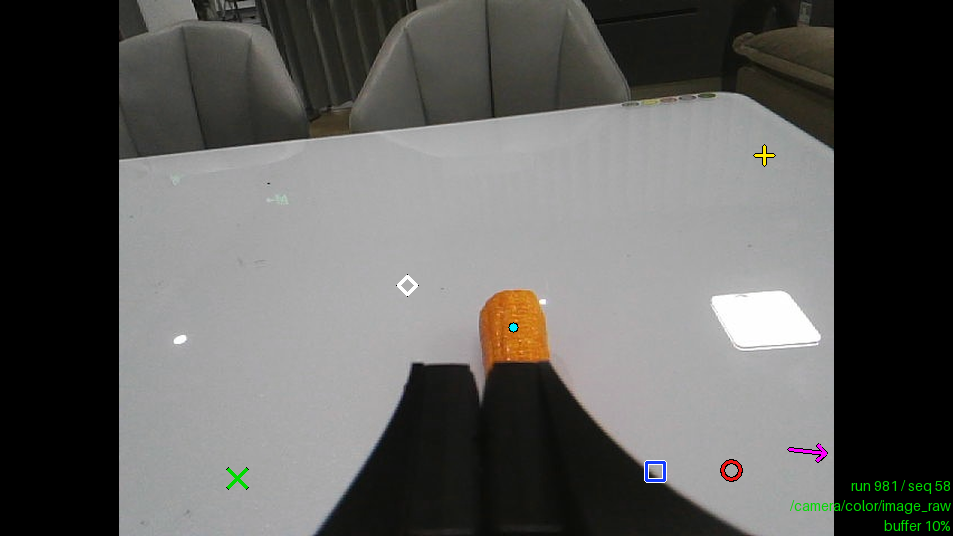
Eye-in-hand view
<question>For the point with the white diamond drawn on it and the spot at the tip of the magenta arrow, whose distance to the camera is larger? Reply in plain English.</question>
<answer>Looks like the point with the white diamond drawn on it.</answer>
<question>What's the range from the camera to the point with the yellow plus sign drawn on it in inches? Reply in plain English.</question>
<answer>Approximately 24.5 inches.</answer>
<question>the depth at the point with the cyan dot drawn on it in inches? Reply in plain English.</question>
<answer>Roughly 13.0 inches.</answer>
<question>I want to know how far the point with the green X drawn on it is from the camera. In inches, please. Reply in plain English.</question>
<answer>Close to 12.4 inches.</answer>
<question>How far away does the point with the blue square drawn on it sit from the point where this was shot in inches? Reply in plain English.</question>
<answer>It's roughly 11.4 inches from the lens.</answer>
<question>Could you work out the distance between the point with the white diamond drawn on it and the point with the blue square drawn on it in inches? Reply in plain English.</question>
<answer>About 9.9 inches, straight-line.</answer>
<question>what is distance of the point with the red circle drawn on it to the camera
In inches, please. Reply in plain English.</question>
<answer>I'd estimate 11.2 inches.</answer>
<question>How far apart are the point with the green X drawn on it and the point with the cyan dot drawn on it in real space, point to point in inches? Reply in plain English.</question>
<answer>Best guess: 7.1 inches.</answer>
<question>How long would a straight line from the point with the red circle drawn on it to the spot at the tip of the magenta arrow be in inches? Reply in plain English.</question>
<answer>Around 2.0 inches, point to point.</answer>
